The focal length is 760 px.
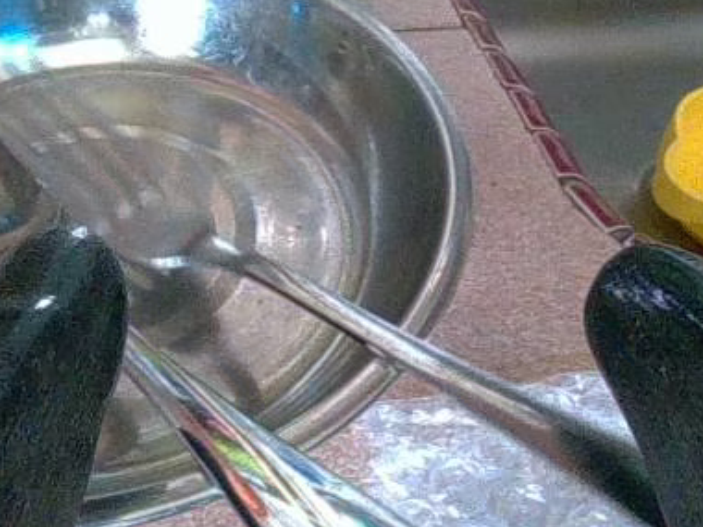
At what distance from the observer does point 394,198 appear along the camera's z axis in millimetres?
179

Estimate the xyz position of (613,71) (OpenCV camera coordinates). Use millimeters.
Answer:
(175, -129, 498)

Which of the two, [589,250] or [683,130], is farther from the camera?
[683,130]

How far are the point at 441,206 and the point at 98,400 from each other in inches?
3.69

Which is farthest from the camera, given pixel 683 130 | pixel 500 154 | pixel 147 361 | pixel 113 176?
pixel 683 130

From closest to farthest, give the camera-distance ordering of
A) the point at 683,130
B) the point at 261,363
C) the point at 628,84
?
the point at 261,363 → the point at 683,130 → the point at 628,84

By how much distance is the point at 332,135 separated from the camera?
0.656 ft

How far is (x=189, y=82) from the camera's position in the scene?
0.207 meters

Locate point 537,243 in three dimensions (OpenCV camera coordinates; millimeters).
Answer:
(48, -5, 195)

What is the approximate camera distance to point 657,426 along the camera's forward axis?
3.49 inches

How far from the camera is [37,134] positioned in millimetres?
185

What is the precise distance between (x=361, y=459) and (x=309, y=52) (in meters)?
0.116

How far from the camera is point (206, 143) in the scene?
0.649 ft

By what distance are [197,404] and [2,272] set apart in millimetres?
42

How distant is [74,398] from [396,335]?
0.072 metres

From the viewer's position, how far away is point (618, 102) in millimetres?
483

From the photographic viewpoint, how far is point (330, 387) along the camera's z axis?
14.0 centimetres

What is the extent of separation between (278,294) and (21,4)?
0.353ft

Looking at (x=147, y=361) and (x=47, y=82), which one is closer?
(x=147, y=361)

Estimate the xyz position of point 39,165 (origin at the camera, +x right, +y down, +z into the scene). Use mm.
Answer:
(-78, -24, 180)

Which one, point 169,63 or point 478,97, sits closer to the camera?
point 169,63

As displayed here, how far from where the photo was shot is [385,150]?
188mm

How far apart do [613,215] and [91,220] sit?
0.139 meters
